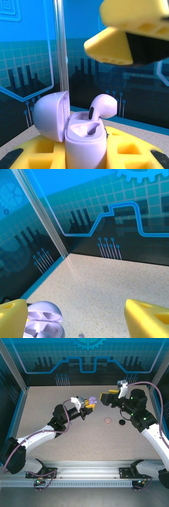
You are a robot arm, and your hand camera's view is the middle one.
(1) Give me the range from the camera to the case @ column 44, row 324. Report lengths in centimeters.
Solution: Around 14.6 centimeters.
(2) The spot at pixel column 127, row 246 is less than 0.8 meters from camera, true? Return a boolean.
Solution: True
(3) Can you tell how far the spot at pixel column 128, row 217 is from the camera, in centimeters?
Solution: I'd estimate 55.8 centimeters.
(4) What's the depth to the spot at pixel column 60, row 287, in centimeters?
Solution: About 72.4 centimeters.
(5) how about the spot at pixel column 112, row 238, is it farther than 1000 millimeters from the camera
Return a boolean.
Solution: False
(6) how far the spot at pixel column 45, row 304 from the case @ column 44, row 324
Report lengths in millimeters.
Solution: About 21 millimeters.
